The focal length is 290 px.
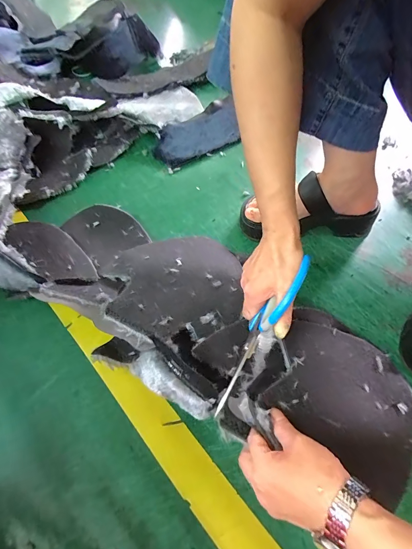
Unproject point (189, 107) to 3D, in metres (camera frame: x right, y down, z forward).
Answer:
(-0.038, -0.375, 0.667)

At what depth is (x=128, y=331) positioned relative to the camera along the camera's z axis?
0.36m

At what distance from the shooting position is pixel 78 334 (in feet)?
1.36

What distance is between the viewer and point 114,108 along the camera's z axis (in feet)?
1.96

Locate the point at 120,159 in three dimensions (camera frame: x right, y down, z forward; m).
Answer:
(-0.175, -0.234, 0.606)

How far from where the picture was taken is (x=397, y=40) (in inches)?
11.56

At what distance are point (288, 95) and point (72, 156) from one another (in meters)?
0.45

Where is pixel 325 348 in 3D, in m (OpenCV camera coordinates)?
(0.149, 0.092, 0.362)

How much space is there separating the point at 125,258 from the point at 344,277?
1.147 ft

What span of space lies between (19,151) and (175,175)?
27.5 cm

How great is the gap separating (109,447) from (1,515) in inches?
4.79

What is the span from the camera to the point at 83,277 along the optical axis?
43.6cm

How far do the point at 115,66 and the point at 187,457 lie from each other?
817 mm

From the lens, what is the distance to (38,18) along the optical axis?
0.93 m

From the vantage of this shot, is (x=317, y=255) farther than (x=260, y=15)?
Yes

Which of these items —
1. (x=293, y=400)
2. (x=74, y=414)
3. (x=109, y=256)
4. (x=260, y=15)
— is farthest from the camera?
(x=109, y=256)

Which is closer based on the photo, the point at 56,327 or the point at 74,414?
the point at 74,414

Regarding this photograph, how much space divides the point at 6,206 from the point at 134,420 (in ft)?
1.17

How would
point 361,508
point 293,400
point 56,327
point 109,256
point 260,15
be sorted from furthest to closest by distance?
point 109,256
point 56,327
point 293,400
point 260,15
point 361,508

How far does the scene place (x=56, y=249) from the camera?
470 mm

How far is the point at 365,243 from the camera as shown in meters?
0.50

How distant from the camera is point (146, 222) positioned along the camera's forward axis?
20.72 inches
